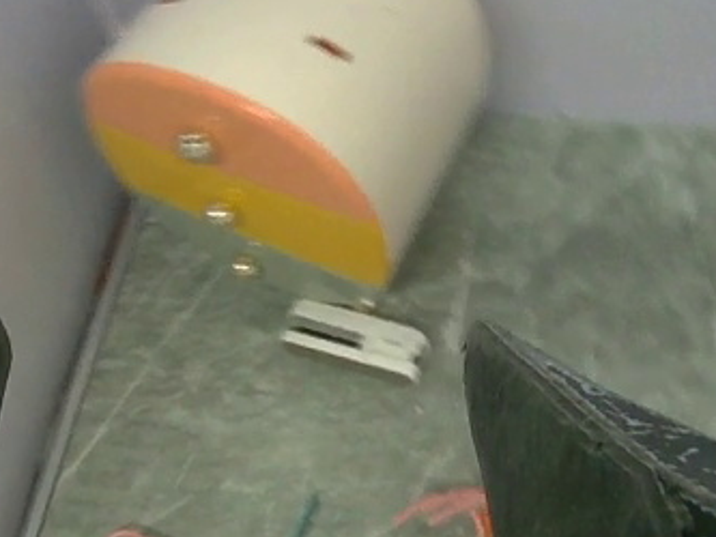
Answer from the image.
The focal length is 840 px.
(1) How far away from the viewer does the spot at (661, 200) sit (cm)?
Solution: 68.8
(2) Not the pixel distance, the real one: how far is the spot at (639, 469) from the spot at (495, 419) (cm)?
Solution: 4.6
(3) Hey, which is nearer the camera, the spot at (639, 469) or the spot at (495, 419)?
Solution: spot at (639, 469)
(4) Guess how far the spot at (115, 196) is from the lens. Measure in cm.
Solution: 74.8
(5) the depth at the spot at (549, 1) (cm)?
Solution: 62.7
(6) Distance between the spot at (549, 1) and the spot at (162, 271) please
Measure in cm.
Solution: 37.2
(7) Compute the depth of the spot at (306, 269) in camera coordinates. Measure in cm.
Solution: 60.2
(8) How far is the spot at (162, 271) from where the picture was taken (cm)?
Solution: 70.2
